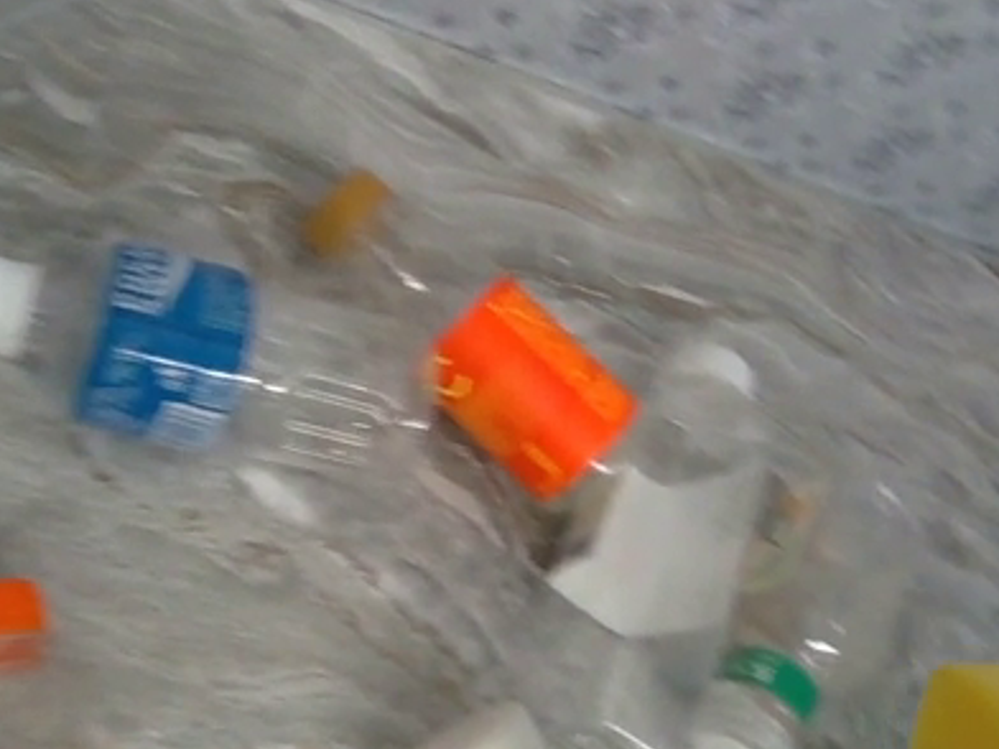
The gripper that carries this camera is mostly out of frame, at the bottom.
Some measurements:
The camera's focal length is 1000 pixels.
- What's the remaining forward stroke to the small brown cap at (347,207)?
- Approx. 31cm.
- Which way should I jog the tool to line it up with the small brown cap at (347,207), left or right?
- My answer: left.
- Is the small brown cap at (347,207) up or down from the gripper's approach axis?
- Move down.
